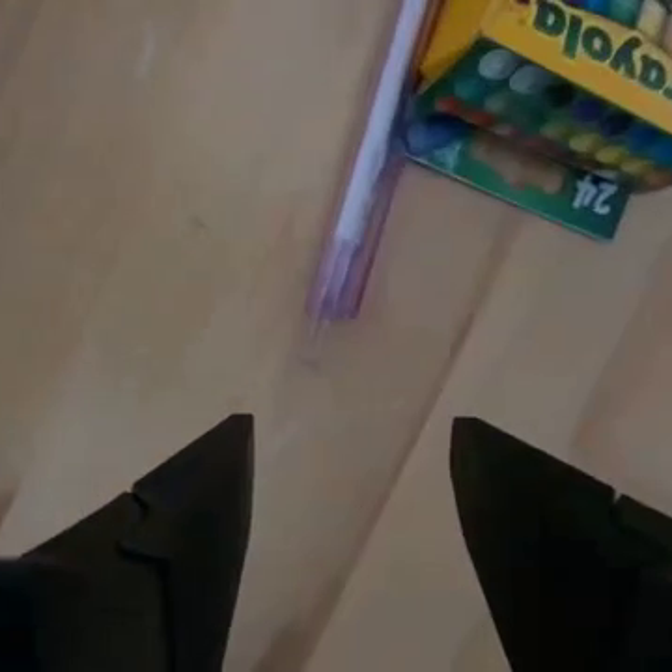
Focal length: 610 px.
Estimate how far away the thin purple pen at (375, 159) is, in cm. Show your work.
Actual span ≈ 1.2 cm
Opposite edges: (357, 154), (401, 167)
Apparent span = √((401 - 357)² + (167 - 154)²) = 46 px
Distance = focal length × actual span / apparent span = 610 × 1.2 / 46 = 15.9 cm
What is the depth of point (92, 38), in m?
0.132
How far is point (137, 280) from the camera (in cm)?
14.5
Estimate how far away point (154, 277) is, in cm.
14.6
